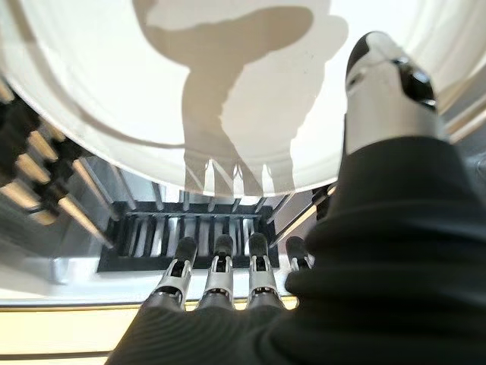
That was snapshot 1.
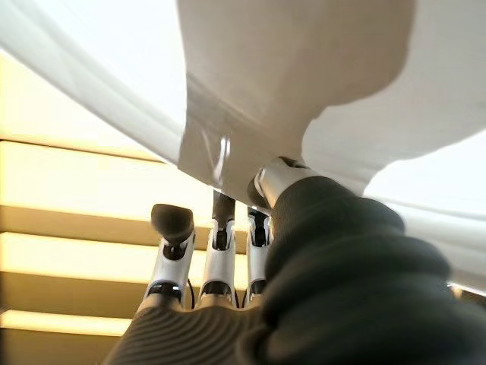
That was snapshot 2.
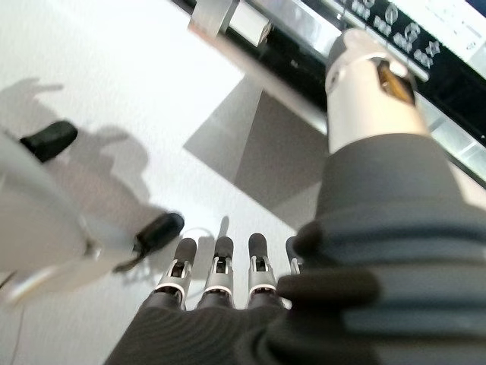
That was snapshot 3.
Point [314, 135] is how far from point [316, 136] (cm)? 0.7
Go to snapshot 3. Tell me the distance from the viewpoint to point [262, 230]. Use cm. 59.9
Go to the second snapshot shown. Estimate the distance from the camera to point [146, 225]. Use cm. 44.1
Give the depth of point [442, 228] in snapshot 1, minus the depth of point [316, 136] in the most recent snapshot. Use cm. -61.2
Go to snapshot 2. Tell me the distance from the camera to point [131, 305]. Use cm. 45.0
